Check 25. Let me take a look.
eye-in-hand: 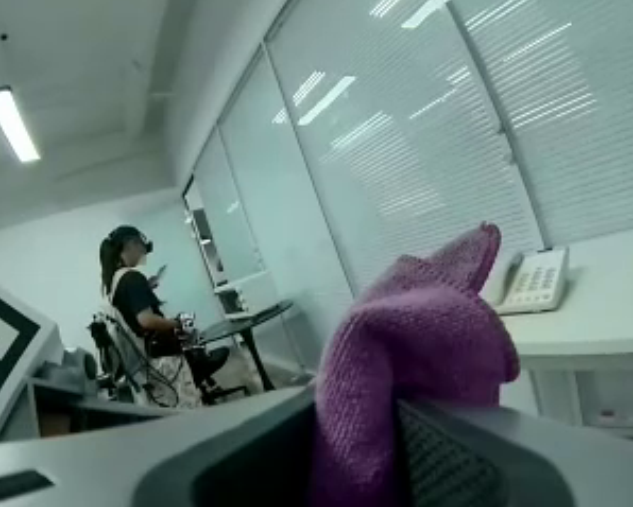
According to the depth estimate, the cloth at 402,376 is 9.7 cm from the camera.
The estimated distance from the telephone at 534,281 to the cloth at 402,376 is 62.3 cm.
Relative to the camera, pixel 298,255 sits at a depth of 223.5 cm.
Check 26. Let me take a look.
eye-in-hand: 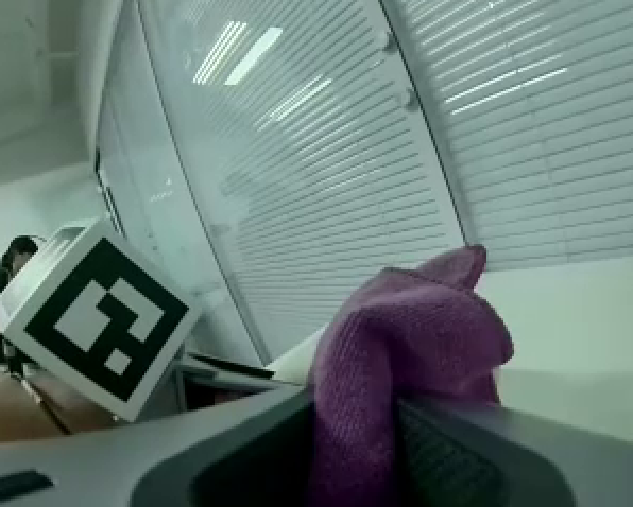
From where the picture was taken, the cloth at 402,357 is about 9.5 cm away.
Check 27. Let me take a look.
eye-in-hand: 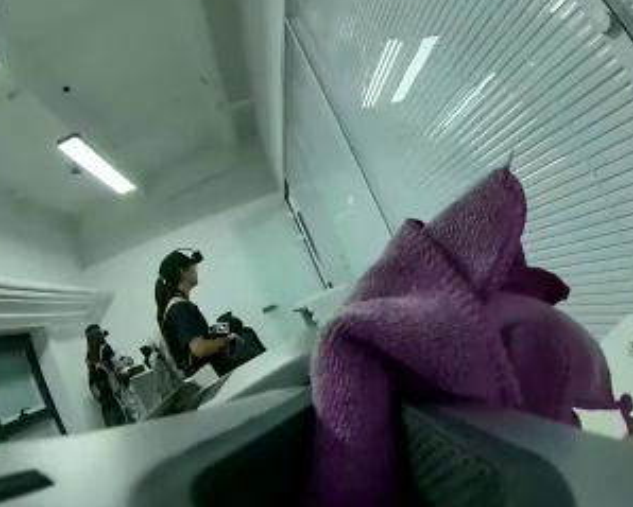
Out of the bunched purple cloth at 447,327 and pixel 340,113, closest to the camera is the bunched purple cloth at 447,327.
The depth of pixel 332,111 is 143.4 cm.
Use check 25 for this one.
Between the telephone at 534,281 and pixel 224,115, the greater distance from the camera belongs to pixel 224,115.
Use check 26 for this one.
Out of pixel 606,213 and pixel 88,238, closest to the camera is pixel 88,238.
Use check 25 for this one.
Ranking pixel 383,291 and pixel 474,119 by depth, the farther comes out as pixel 474,119.
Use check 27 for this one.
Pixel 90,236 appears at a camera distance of 433.4 cm.
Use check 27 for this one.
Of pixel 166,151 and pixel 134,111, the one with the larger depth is pixel 166,151.
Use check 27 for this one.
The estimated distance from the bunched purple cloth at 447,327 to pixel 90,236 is 544.0 cm.
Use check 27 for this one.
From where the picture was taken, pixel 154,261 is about 440.0 cm away.
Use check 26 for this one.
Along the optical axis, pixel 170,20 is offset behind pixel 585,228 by 67.0 cm.
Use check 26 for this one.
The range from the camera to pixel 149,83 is 135.2 cm.
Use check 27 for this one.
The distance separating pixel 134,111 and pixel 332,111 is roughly 285.6 cm.
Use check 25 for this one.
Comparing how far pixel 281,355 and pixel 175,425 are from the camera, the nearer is pixel 175,425.
